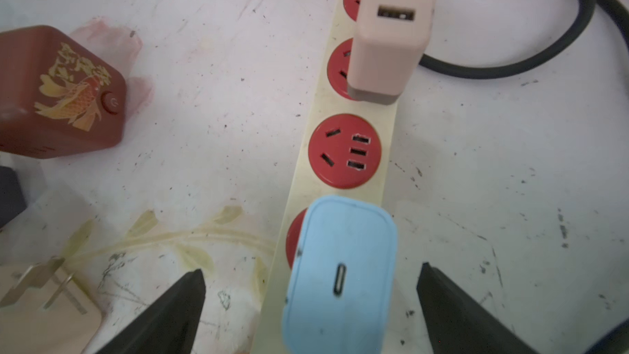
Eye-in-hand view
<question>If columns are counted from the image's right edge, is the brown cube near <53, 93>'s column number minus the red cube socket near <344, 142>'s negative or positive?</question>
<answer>positive</answer>
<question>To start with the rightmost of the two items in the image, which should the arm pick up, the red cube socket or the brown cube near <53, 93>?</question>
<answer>the red cube socket</answer>
